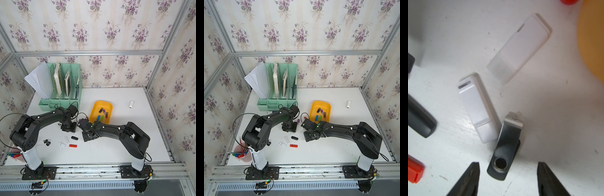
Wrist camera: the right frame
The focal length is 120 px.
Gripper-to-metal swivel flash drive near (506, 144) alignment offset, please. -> 0.1 cm to the right; 1.1 cm up
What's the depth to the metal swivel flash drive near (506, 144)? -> 10.2 cm
